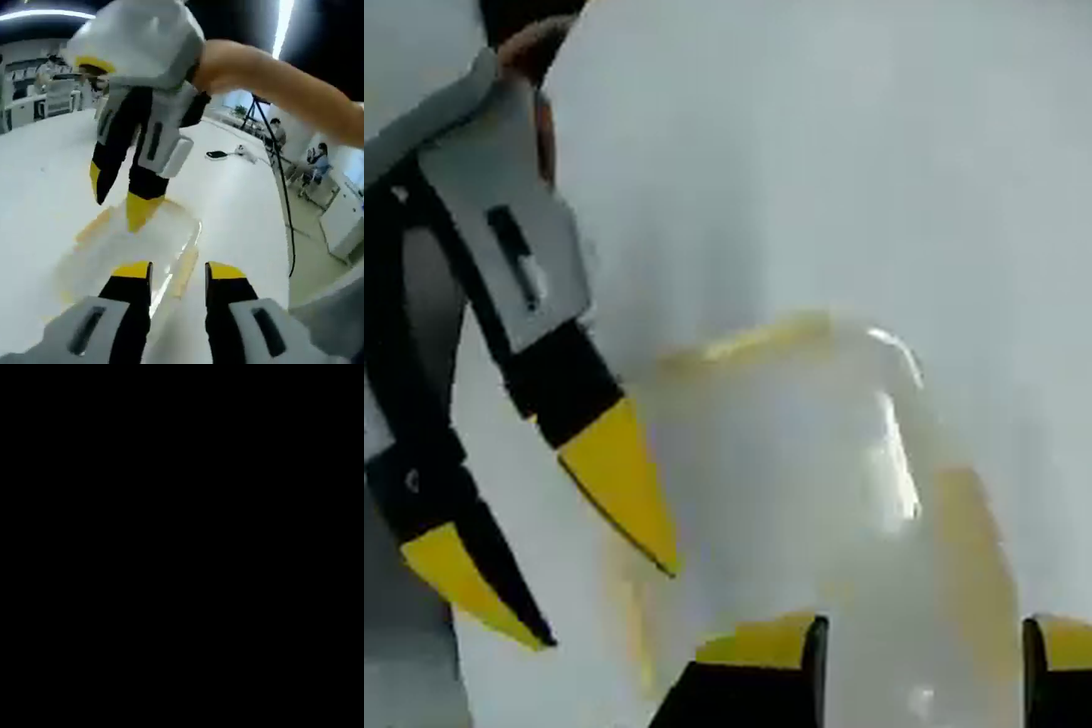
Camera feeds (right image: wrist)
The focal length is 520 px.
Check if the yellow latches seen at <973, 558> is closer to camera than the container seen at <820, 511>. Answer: Yes.
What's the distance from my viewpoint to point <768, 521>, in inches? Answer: ~8.9 in.
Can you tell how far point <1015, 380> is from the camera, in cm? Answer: ~20.4 cm.
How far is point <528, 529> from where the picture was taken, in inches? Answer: ~10.9 in.
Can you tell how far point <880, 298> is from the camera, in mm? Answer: ~243 mm.
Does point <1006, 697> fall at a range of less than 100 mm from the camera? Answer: No.
